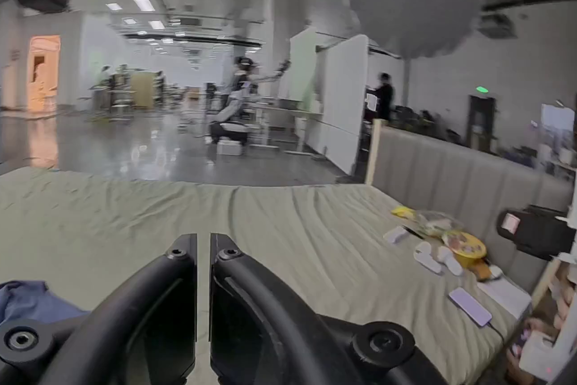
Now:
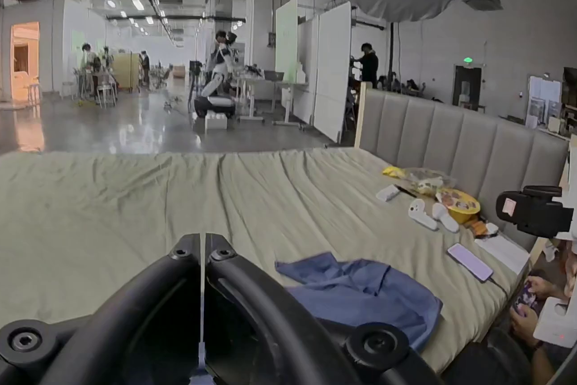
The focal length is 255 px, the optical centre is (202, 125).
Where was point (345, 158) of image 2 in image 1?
[356, 196]
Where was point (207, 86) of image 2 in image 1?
[222, 112]
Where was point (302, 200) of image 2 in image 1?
[311, 239]
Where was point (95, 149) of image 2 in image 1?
[108, 169]
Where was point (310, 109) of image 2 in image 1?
[324, 140]
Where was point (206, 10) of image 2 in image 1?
[224, 33]
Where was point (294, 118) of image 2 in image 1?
[307, 148]
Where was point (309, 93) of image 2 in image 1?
[323, 124]
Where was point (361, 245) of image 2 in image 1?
[365, 288]
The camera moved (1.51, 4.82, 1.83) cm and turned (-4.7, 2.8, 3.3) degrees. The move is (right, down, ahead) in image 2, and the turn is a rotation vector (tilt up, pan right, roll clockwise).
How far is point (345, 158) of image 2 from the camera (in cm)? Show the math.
In image 1: (356, 196)
Lens distortion: too large to triangulate
Estimated depth ≈ 114.6 cm
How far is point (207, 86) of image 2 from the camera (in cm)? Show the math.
In image 1: (222, 112)
Lens distortion: small
With the camera's turn undone = (222, 112) rotated by (4.7, -2.8, -3.3) degrees = (208, 90)
Disparity in y = 90 - 86 = 4 px, too small to triangulate
Estimated depth ≈ 431.0 cm
